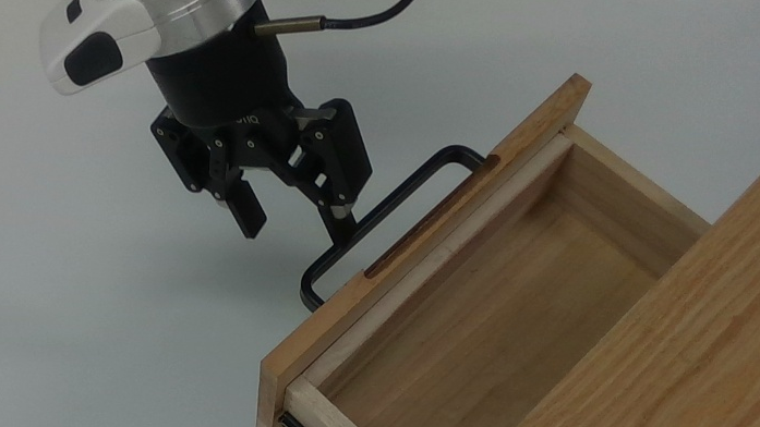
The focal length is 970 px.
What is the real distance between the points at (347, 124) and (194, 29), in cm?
10.9
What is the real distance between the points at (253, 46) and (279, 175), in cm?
8.7
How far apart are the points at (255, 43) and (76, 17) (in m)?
0.098
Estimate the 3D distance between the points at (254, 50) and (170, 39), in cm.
5.1
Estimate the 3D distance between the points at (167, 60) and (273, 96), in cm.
6.4
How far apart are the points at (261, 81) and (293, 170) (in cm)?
6.4
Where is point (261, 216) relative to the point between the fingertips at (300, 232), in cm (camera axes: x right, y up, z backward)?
-2.6, 1.4, -2.1
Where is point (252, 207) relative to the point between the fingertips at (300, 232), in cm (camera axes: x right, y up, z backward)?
-3.3, 1.9, -1.3
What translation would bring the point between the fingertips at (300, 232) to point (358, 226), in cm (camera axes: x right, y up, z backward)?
3.5, 0.1, 3.5
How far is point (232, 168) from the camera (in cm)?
63.7
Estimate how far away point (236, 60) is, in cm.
53.4
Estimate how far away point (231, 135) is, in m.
0.600
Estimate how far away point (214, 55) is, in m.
0.527
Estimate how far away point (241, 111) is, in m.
0.553
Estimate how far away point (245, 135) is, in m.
0.585
